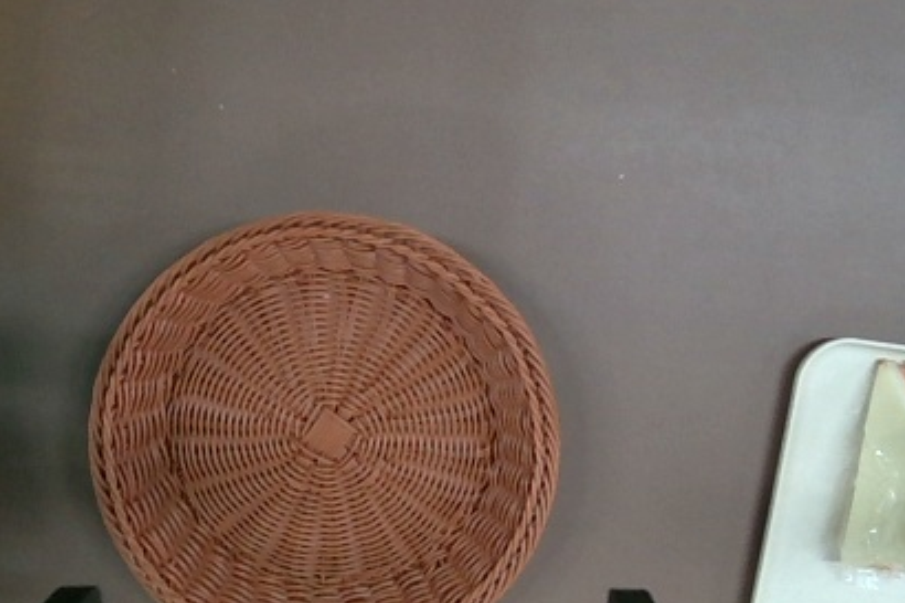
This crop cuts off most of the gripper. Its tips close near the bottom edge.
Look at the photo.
how far till the fingertips are even with the basket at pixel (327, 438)
[a] 0.401 meters
[b] 1.747 meters
[c] 0.837 meters
a
how much to nudge the hand left or right for the basket
[a] right by 0.051 meters
[b] left by 0.051 meters
b
